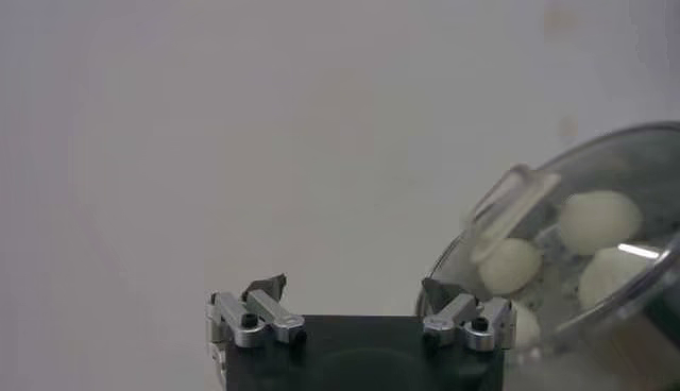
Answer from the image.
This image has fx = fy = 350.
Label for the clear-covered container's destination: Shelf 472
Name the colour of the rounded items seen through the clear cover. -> Off-white
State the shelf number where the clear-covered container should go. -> Shelf 472
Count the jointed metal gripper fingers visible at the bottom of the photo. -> There are two jointed metal gripper fingers.
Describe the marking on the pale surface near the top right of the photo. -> There are faint brownish smudges on the surface.
I'm checking: pixel x=245, y=244 further than 100 cm from the camera? -> no
How far would I have to move to get from pixel x=275, y=115 to pixel x=300, y=200 in a straight line in centimetres? Roughly is fine. -> 17 cm
